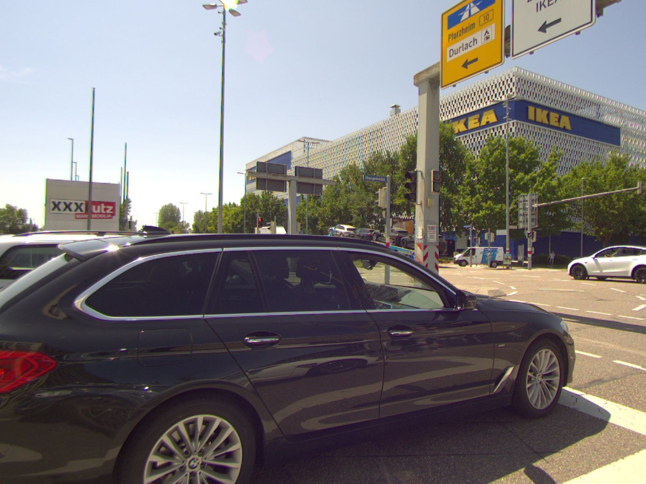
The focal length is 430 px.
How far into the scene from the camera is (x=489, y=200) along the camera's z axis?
50.9 m

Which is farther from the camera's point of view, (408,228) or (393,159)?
(393,159)

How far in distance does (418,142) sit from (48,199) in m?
30.9

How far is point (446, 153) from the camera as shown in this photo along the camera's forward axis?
60.9 meters

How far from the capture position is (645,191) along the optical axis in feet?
167

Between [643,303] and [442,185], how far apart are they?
4951 cm

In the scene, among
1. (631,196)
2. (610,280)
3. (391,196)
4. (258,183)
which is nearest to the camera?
(610,280)

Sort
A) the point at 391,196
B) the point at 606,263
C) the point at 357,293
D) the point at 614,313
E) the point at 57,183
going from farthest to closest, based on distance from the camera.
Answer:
the point at 391,196 → the point at 57,183 → the point at 606,263 → the point at 614,313 → the point at 357,293

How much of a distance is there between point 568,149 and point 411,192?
76747mm

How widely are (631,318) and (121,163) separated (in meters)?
45.3

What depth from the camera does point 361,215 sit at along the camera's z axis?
71893 millimetres

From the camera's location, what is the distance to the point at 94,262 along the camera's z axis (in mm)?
2246

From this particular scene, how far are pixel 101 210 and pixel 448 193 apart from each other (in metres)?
41.7

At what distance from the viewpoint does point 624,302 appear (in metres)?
10.7

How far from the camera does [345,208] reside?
7991 centimetres

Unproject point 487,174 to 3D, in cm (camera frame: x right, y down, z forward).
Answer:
(1997, -789, 5265)

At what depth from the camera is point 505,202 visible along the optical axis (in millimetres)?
50414

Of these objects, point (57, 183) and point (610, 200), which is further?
point (610, 200)

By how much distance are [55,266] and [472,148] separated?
68168 millimetres

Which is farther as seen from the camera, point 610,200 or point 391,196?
point 391,196

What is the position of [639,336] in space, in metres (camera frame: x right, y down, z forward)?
(4.91, 1.41, 6.75)

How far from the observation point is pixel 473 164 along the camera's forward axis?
55668mm

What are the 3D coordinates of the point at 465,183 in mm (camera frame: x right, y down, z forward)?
(18907, -7457, 57456)
